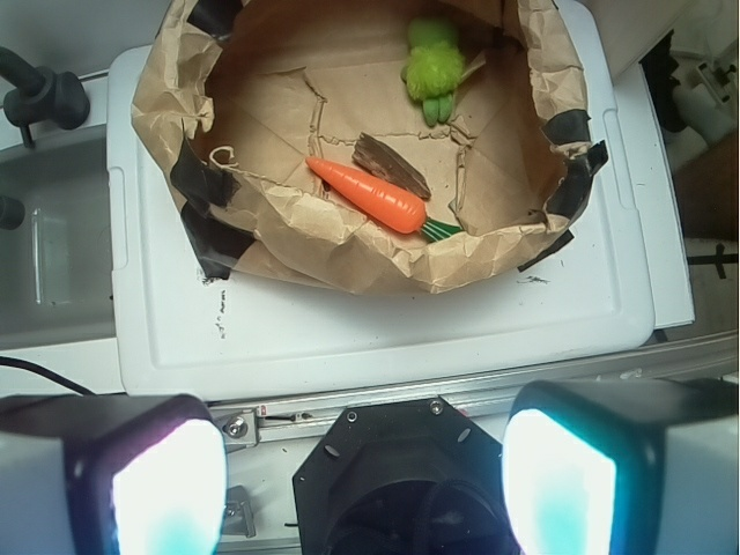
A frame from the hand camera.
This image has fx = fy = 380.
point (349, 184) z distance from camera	285 mm.
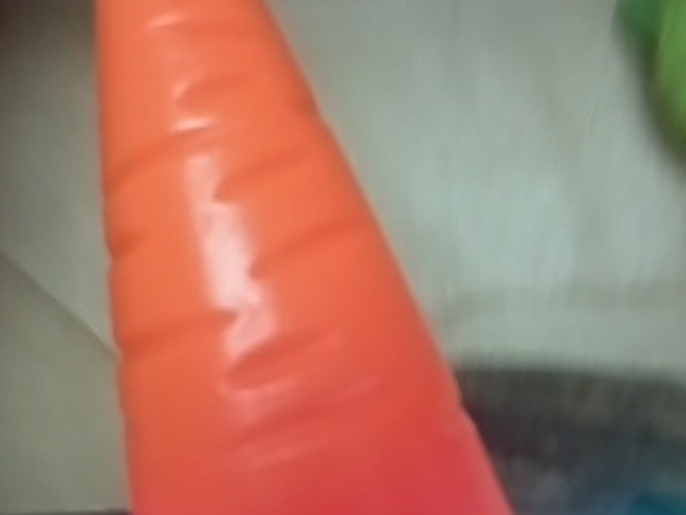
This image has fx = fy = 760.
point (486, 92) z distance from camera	149 mm.
